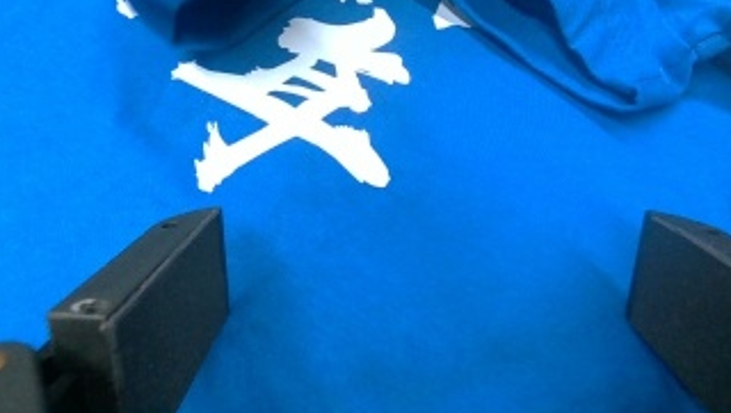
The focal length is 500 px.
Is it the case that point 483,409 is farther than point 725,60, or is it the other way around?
point 725,60

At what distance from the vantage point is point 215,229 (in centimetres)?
8.1

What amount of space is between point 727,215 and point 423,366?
66 mm

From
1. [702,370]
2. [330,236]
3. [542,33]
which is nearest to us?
[702,370]

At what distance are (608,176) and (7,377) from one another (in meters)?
0.098

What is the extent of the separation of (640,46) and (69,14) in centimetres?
15.2

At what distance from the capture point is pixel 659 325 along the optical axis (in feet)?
0.253

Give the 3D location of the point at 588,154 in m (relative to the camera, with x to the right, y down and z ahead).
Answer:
(0.045, -0.011, 0.099)

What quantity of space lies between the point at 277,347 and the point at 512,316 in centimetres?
4.0

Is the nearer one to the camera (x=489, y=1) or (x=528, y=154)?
(x=528, y=154)

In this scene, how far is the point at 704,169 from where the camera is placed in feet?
0.319

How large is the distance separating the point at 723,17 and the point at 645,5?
16 millimetres

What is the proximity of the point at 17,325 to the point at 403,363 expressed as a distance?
0.220ft

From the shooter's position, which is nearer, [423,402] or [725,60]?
[423,402]

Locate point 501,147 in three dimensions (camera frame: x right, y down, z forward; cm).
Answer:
(2.8, -1.2, 10.1)

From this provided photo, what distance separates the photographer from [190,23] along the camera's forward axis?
129 mm

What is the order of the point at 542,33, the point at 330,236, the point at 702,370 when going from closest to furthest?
1. the point at 702,370
2. the point at 330,236
3. the point at 542,33

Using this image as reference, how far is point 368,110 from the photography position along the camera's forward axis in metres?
0.118

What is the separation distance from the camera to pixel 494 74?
0.403ft

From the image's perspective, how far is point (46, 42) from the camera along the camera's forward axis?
14.0cm

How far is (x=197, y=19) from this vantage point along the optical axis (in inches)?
5.08

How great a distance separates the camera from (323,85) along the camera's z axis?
0.424 feet

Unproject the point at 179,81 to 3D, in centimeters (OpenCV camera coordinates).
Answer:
(-4.9, -3.3, 13.1)
